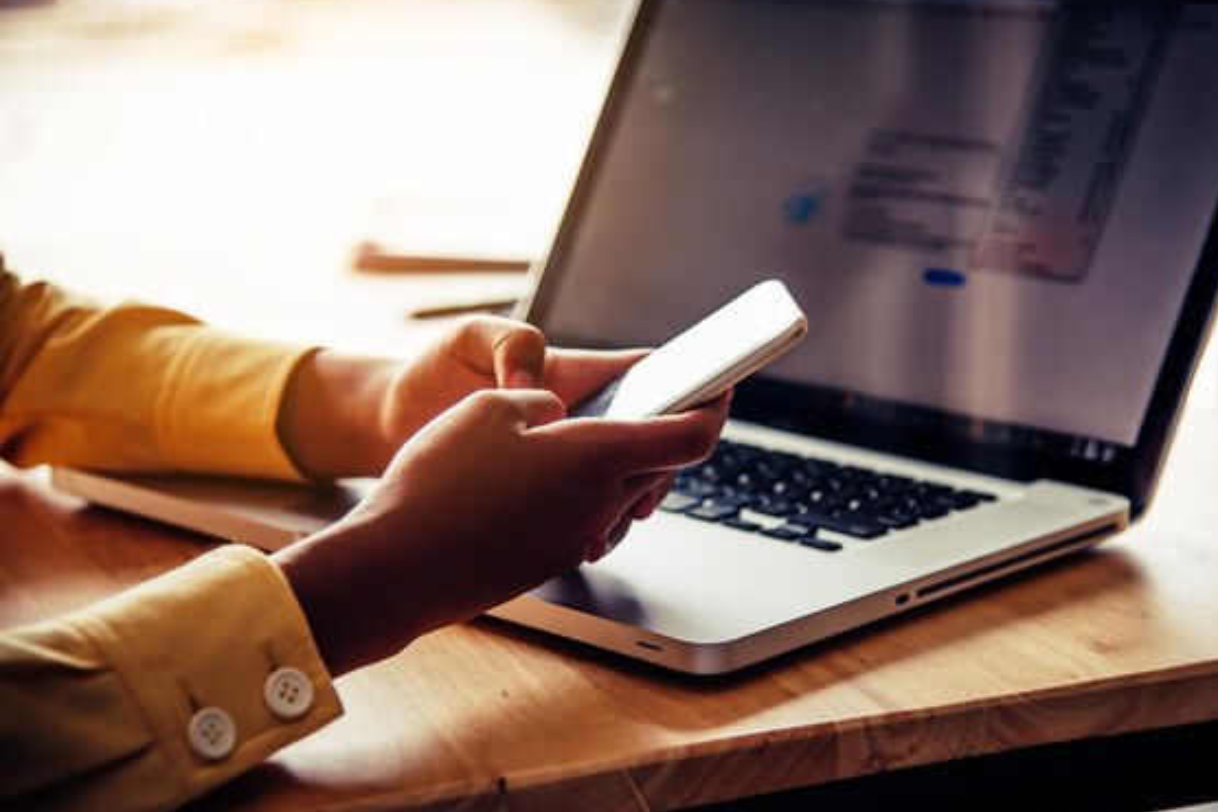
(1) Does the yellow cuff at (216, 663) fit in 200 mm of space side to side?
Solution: yes
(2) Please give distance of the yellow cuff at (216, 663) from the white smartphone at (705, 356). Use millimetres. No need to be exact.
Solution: ~260 mm
